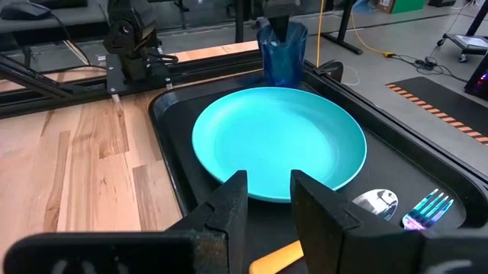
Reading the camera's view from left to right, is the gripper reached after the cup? No.
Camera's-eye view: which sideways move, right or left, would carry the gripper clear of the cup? Left.
